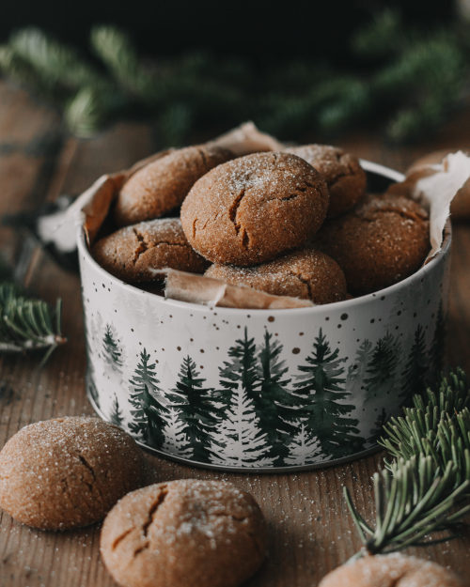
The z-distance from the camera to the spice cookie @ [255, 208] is 48.2 centimetres.
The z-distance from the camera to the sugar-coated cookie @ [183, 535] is 43.6 centimetres.
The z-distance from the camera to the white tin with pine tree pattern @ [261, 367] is 47.7 centimetres.
